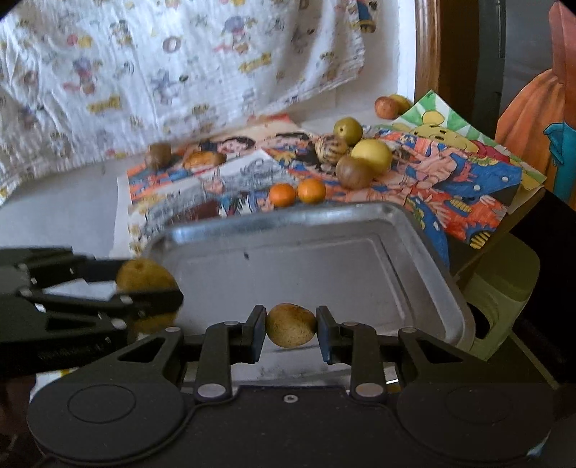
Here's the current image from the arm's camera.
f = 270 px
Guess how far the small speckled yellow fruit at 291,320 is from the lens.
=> 4.9 inches
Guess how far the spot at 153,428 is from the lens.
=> 1.5 inches
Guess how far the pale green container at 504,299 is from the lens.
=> 20.3 inches
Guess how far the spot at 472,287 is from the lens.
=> 23.4 inches
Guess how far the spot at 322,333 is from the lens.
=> 4.3 inches
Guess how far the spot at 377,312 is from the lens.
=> 8.3 inches
